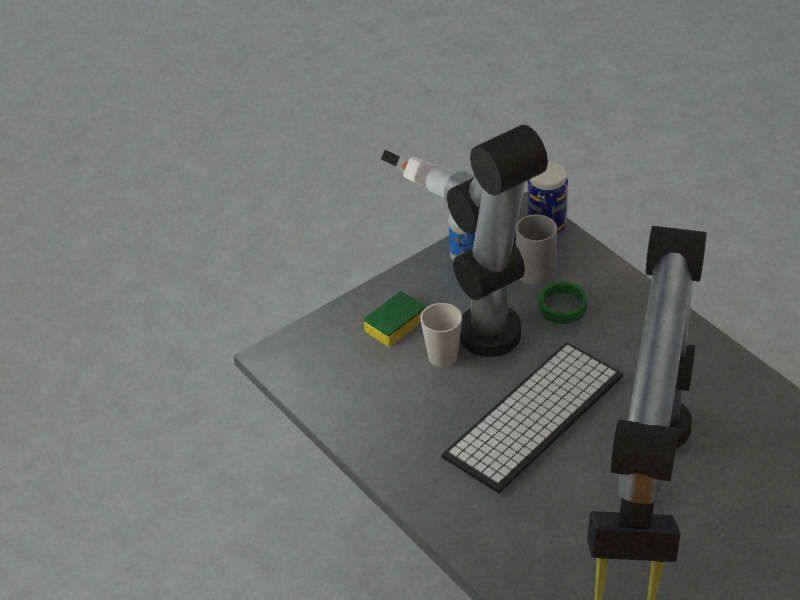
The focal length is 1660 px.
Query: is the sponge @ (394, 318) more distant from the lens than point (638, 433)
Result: yes
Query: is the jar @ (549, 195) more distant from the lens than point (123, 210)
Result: no
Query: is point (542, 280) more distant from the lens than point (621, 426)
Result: yes
